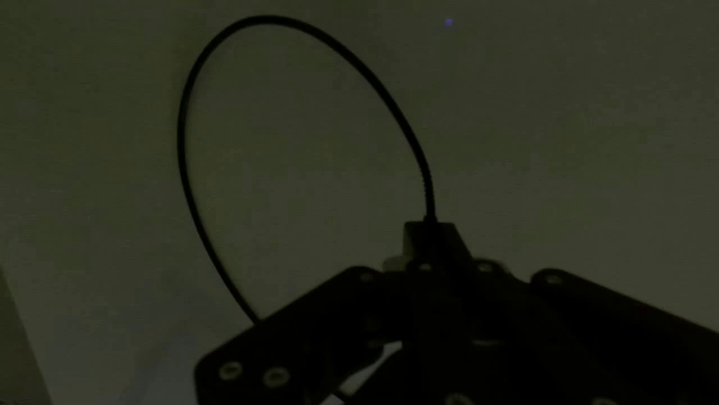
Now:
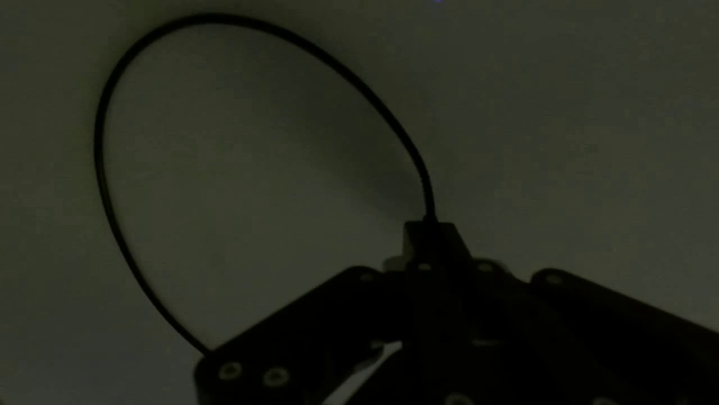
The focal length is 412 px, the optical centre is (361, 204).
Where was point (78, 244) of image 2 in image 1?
[226, 201]
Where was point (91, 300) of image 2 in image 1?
[205, 252]
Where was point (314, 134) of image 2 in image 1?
[545, 210]
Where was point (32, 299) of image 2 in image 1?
[134, 227]
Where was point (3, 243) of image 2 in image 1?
[135, 166]
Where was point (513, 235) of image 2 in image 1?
hidden
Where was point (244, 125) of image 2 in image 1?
[482, 175]
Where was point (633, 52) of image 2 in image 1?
out of view
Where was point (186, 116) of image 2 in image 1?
[429, 144]
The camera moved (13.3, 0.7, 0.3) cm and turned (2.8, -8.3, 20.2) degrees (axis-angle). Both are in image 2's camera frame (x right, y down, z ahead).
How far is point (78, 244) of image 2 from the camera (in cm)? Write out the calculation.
Same point in image 1: (226, 201)
Lens distortion: small
Corrected for the turn = (226, 201) rotated by (-2.8, 8.3, -20.2) degrees = (298, 256)
Shift in x = 298 - 78 = 220 px
Pixels from centre = 298 - 361 = -63 px
Depth = (focal length * move right - pixels from centre * move ahead) / shift = (412 * 13.3 - (-63) * 0.3) / 220 = (5479.6 - (-18.9)) / 220 = 5498.5 / 220 = 25.0 cm
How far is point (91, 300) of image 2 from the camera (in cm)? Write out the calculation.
Same point in image 1: (205, 252)
Lens distortion: small
Corrected for the turn = (205, 252) rotated by (-2.8, 8.3, -20.2) degrees = (296, 309)
Shift in x = 296 - 91 = 205 px
Pixels from centre = 296 - 361 = -65 px
Depth = (focal length * move right - pixels from centre * move ahead) / shift = (412 * 13.3 - (-65) * 0.3) / 205 = (5479.6 - (-19.5)) / 205 = 5499.1 / 205 = 26.8 cm
